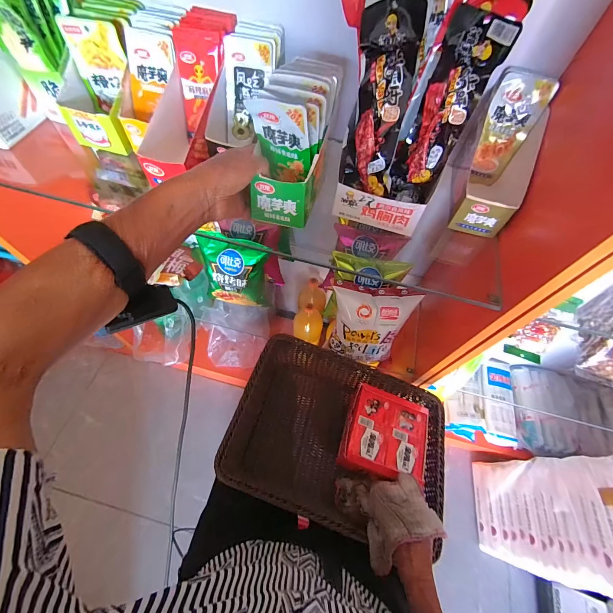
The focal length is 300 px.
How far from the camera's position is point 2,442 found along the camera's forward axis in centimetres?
18.9

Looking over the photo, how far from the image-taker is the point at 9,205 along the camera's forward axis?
1.928 feet

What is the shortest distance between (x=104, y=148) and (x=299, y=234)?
0.447 metres

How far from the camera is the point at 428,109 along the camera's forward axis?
389 millimetres

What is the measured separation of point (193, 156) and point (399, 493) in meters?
0.589

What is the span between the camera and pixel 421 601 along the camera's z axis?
38.8cm

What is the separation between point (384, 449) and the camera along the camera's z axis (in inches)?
21.38

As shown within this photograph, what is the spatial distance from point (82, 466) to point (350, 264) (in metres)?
1.186

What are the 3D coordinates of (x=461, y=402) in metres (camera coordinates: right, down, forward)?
(0.510, 0.315, 0.986)

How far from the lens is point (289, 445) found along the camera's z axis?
0.613 m

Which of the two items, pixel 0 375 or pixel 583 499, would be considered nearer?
pixel 0 375

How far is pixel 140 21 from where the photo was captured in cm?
43.4

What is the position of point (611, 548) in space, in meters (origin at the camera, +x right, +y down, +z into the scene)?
(0.647, 0.514, 0.638)

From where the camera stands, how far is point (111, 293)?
257mm

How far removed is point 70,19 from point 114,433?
1.194 meters

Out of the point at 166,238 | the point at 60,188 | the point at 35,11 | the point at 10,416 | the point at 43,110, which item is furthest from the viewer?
the point at 60,188

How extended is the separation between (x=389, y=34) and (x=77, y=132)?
485 mm

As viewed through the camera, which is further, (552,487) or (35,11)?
(552,487)

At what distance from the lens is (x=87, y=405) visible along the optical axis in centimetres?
112.3

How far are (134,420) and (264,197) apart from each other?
45.39 inches

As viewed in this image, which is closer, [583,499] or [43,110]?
[43,110]

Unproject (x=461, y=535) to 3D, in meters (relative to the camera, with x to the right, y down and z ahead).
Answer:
(0.508, 0.749, 0.983)

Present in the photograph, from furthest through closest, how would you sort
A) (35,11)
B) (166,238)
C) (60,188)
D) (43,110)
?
(60,188) > (43,110) > (35,11) > (166,238)
